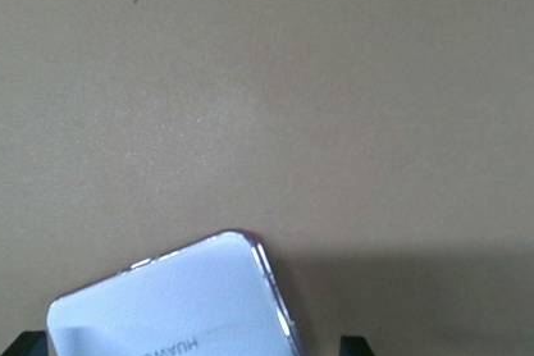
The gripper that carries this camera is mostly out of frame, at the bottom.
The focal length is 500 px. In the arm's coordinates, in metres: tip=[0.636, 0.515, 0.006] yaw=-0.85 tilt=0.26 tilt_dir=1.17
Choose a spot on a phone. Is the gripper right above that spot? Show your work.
Phone: at (191, 350)
Going straight down, the gripper lands at: (198, 347)
Offset right in the image ≈ -0.001 m
Offset up in the image ≈ 0.001 m
Image right, in the arm's axes = (cos(yaw), sin(yaw)) = (cos(-0.85), sin(-0.85)) = (0.660, -0.751)
Image up, in the arm's axes = (-sin(yaw), cos(yaw)) = (0.751, 0.660)
Move = offset right · image right + offset up · image up = -0.001 · (0.660, -0.751) + 0.001 · (0.751, 0.660) = (0.000, 0.001) m
New position = tip + move = (0.636, 0.515) + (0.000, 0.001) = (0.636, 0.516) m
Length of the move = √(0.000² + 0.001²) = 0.001 m
Lined up (within 0.02 m)? 0.001 < 0.02, so yes
